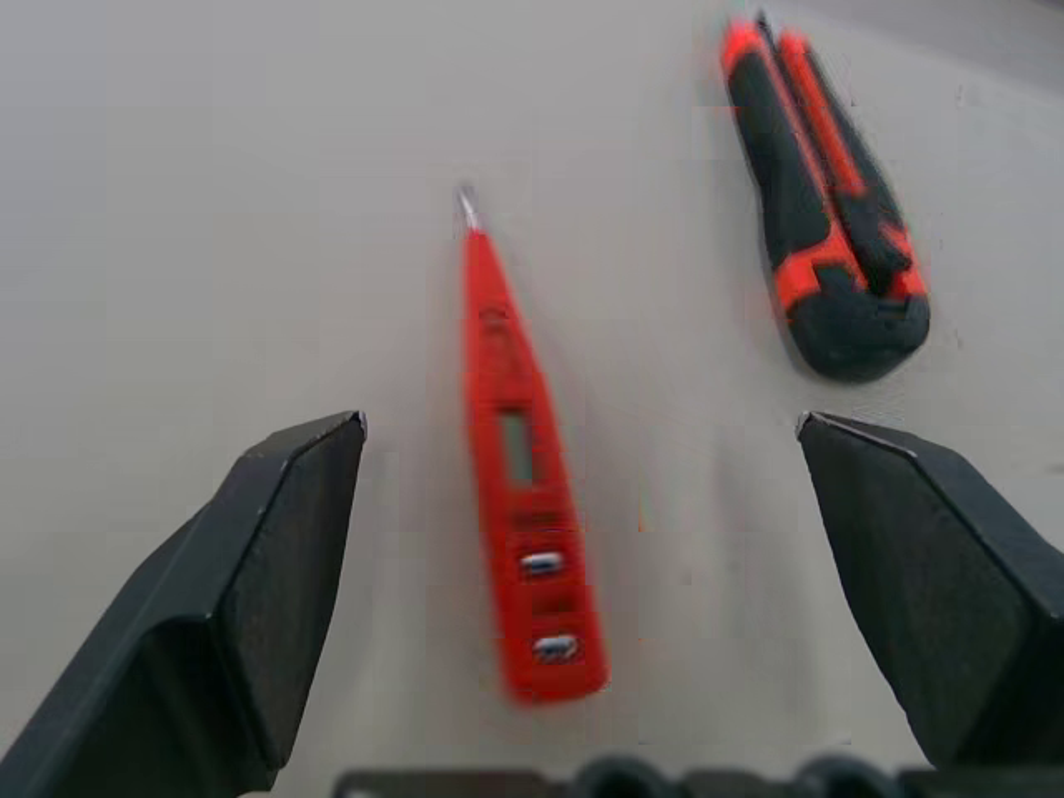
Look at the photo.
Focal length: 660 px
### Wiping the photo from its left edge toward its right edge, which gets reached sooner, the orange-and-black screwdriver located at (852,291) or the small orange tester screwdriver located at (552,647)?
The small orange tester screwdriver.

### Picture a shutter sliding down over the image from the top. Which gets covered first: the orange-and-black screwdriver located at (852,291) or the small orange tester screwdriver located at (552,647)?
The orange-and-black screwdriver.

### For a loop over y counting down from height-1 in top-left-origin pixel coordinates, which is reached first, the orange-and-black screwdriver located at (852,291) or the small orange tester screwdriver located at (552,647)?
The small orange tester screwdriver.

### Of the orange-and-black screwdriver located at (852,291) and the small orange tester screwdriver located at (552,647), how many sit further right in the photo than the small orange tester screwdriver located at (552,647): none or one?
One.

